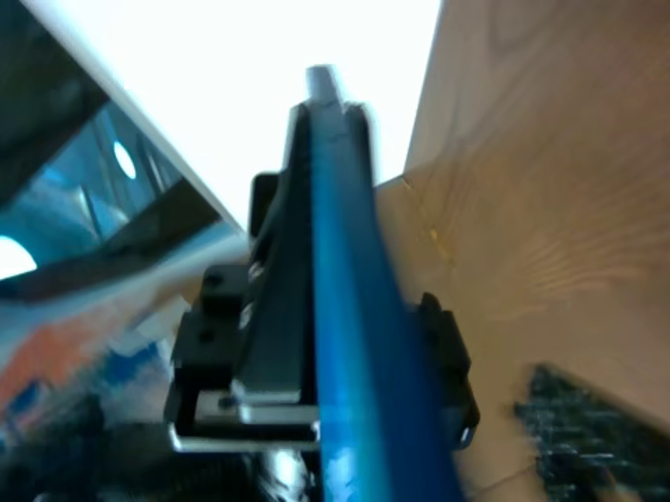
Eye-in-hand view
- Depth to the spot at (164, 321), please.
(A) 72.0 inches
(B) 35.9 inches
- (B)
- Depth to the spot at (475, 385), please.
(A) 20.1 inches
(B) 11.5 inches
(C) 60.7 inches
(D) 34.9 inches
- (D)
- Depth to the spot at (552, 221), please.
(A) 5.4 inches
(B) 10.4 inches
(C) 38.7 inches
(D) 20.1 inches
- (D)
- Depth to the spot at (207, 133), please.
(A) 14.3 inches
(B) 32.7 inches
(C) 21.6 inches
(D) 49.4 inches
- (C)
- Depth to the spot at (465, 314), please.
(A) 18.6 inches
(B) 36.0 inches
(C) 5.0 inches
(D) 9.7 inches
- (B)
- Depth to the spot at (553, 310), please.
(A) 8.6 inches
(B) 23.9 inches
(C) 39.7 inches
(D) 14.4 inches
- (B)
